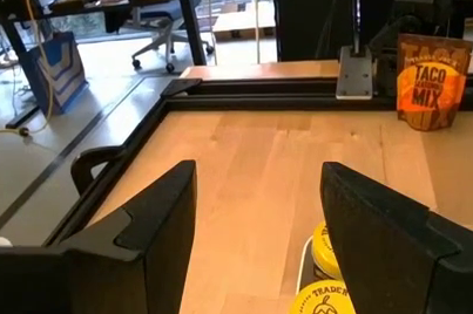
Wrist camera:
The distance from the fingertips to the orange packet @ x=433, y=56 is 424 millimeters.
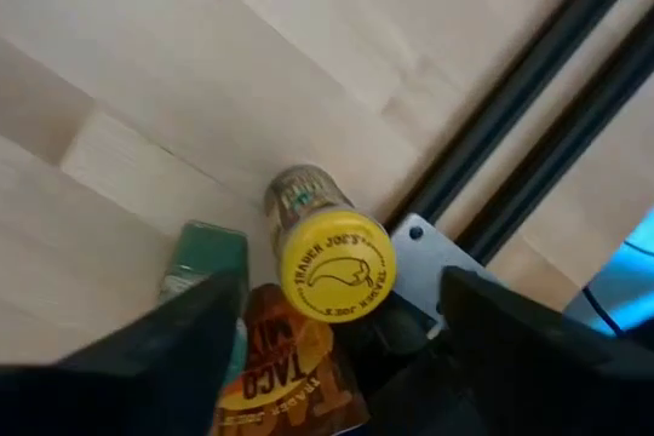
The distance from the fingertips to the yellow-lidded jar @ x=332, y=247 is 45 millimeters.
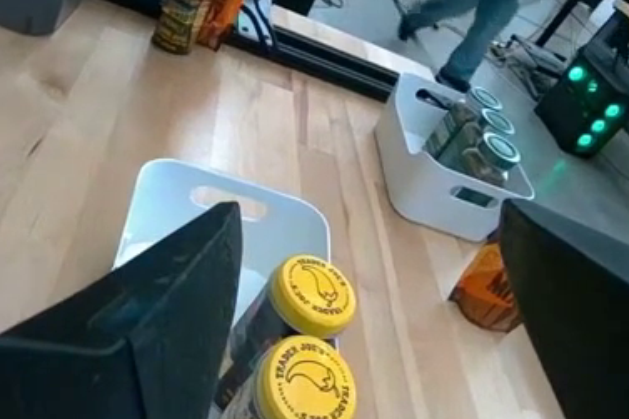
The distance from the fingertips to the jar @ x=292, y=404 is 167 millimeters.
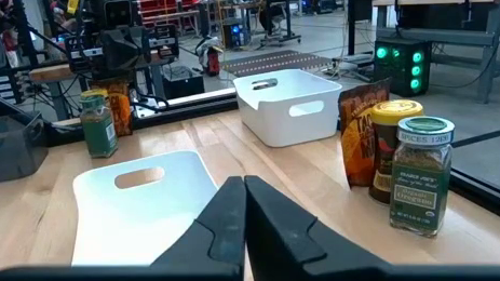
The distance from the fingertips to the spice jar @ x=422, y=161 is 276 millimeters.
